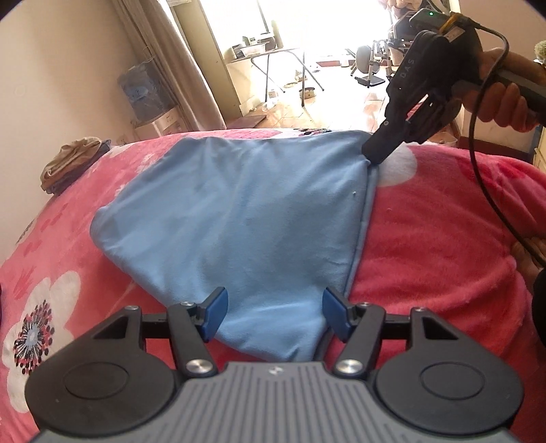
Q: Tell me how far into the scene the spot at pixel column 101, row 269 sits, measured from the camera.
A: About 10.2 inches.
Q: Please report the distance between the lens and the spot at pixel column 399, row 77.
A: About 6.8 inches.
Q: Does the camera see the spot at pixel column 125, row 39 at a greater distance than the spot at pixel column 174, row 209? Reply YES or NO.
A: YES.
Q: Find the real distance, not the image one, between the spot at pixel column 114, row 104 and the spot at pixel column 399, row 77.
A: About 70.6 inches.
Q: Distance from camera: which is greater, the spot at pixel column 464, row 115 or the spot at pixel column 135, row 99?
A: The spot at pixel column 135, row 99.
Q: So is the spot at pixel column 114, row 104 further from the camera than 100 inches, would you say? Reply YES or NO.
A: NO.
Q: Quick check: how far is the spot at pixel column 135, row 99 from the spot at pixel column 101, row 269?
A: About 60.0 inches.
